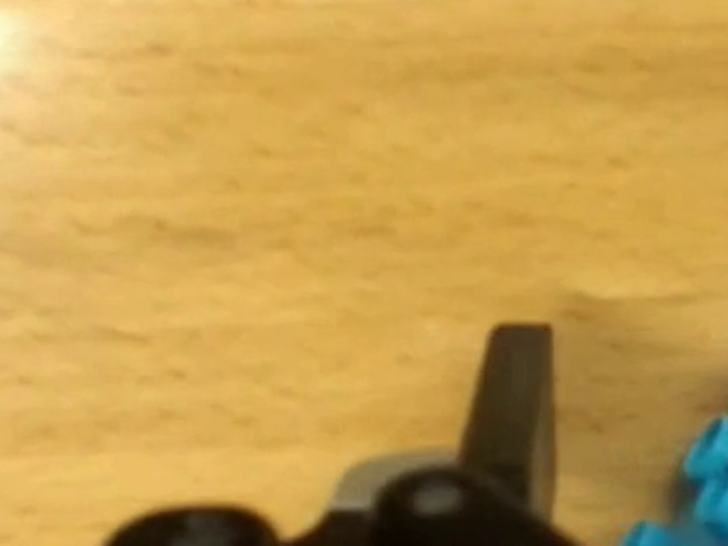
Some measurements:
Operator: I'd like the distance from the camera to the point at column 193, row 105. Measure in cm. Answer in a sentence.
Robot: The estimated depth of the point at column 193, row 105 from the camera is 17.5 centimetres.
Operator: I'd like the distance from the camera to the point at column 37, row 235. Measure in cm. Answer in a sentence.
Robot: The estimated depth of the point at column 37, row 235 from the camera is 18.2 centimetres.
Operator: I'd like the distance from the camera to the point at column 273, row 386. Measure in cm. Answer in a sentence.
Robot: The estimated depth of the point at column 273, row 386 from the camera is 18.0 centimetres.
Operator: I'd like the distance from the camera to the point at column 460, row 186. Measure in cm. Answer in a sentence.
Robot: The estimated depth of the point at column 460, row 186 from the camera is 17.0 centimetres.
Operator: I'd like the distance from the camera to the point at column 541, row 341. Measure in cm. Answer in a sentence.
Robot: The estimated depth of the point at column 541, row 341 from the camera is 14.9 centimetres.
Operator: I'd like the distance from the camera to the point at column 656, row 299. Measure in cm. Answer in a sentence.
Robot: The estimated depth of the point at column 656, row 299 from the camera is 16.8 centimetres.
